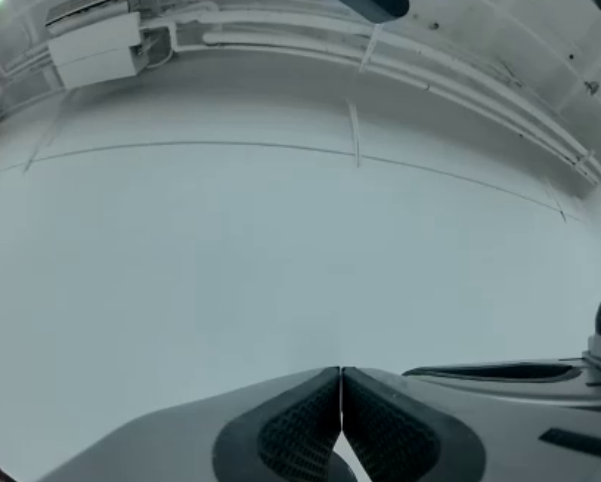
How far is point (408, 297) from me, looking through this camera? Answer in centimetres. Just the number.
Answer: 99.9
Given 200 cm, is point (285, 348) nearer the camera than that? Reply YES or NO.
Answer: YES
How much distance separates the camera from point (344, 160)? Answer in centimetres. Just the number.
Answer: 136.7
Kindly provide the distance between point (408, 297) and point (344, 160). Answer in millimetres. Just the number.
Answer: 919
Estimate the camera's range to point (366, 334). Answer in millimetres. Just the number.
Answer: 900
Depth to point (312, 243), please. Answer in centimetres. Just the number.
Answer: 108.0
